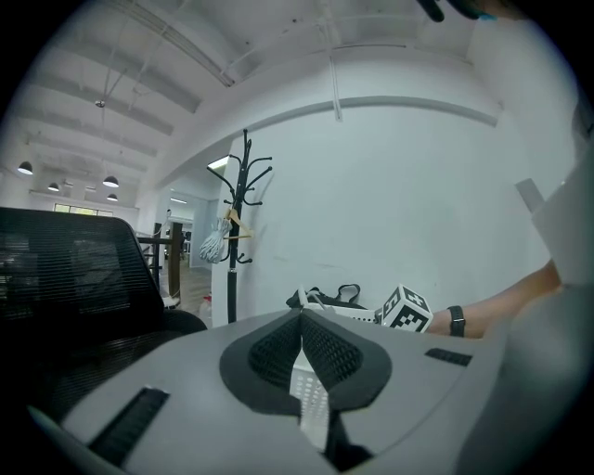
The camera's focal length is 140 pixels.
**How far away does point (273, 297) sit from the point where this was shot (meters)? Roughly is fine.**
Approximately 0.84 meters.

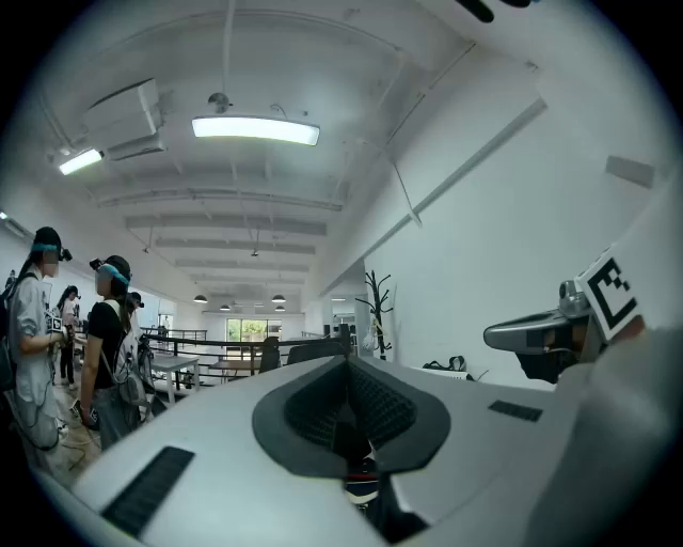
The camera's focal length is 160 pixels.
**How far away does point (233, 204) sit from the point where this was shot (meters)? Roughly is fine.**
Approximately 2.74 meters.

